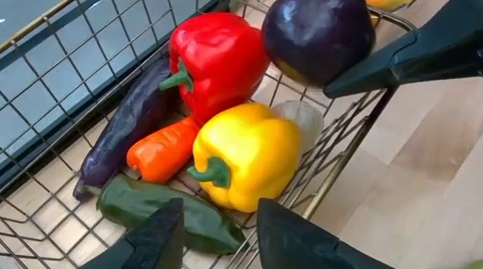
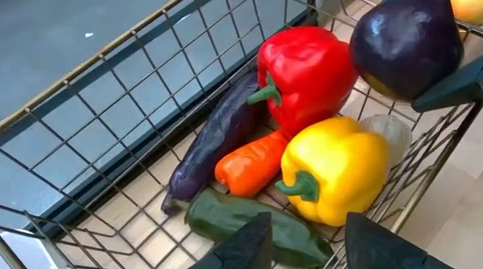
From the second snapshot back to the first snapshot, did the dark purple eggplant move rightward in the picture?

No

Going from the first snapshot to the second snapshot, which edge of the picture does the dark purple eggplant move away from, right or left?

Left

